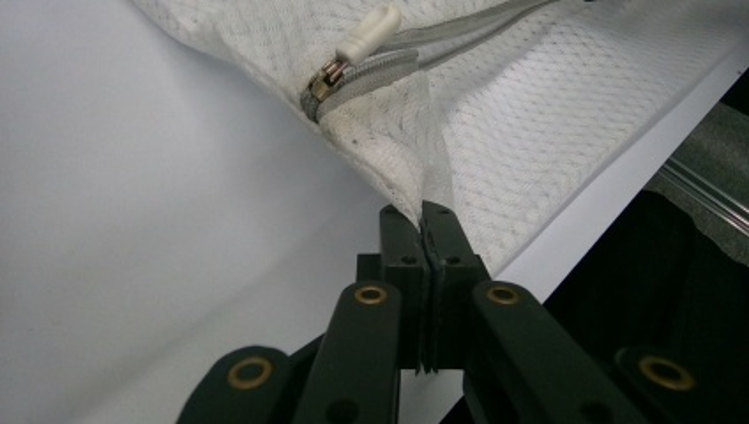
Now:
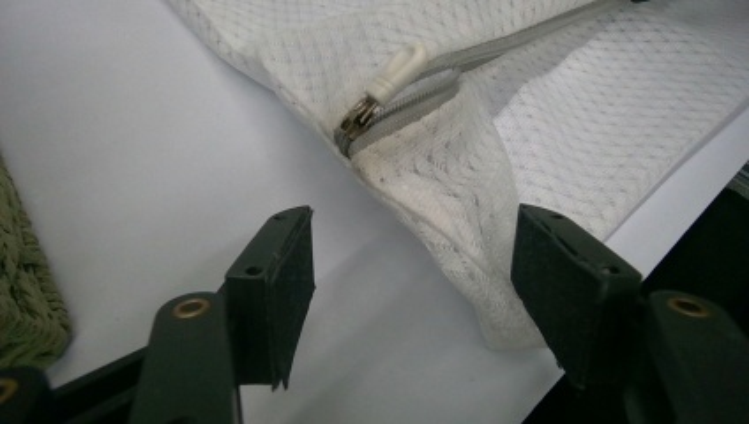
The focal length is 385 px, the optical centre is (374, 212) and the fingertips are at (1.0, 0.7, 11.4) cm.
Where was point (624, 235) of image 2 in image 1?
[545, 240]
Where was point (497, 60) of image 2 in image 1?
[442, 64]
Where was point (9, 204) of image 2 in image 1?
out of view
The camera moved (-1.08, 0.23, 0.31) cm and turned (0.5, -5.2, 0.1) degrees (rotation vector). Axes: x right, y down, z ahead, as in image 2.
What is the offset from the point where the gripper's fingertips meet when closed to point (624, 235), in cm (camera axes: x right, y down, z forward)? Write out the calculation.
In image 1: (545, 240)
Lens distortion: small
Corrected for the turn = (545, 240) rotated by (-0.5, 5.2, -0.1) degrees = (589, 244)
Parallax in x = 589 - 624 = -35 px
Pixels from centre = 589 - 374 = 215 px
Depth = (focal length * move right - pixels from centre * move ahead) / parallax = (385 * (-1.08) - 215 * 0.31) / (-35) = (-415.8 - 66.65) / (-35) = -482.45 / (-35) = 13.8 cm
Right of the camera = (x - centre x) * depth / focal length = (624 - 374) * 13.8 / 385 = 9.0 cm
Down from the camera = (y - centre y) * depth / focal length = (235 - 212) * 13.8 / 385 = 0.8 cm
Offset = (right, down, depth) - fingertips = (9.0, 0.8, 13.8) - (1.0, 0.7, 11.4) = (8.0, 0.1, 2.4) cm
Between the fingers? no
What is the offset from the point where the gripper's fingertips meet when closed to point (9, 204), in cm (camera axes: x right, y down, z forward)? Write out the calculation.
In image 1: out of view, so can't triangulate
Estimated depth ~ 12.6 cm
Right of the camera ~ -12.1 cm
Down from the camera ~ -0.3 cm
Offset = (right, down, depth) - fingertips = (-12.1, -0.3, 12.6) - (1.0, 0.7, 11.4) = (-13.1, -1.0, 1.2) cm
Between the fingers? no
